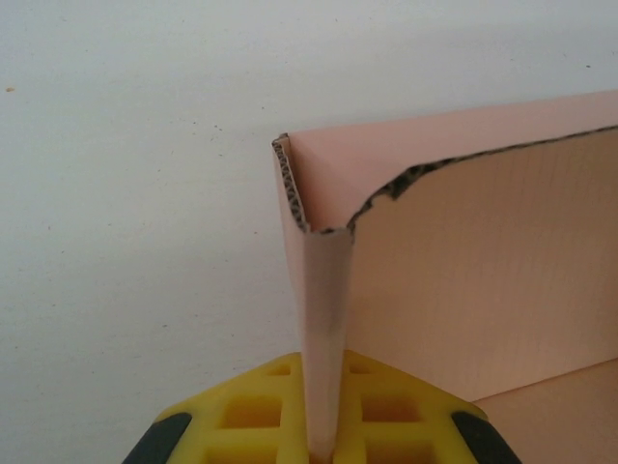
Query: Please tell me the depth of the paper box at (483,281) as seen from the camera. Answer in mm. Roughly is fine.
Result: 123 millimetres
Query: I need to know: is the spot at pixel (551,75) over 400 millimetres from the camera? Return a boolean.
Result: false
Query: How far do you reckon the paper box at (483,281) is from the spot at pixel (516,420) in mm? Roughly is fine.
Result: 58 millimetres
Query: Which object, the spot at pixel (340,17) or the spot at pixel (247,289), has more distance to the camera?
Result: the spot at pixel (340,17)
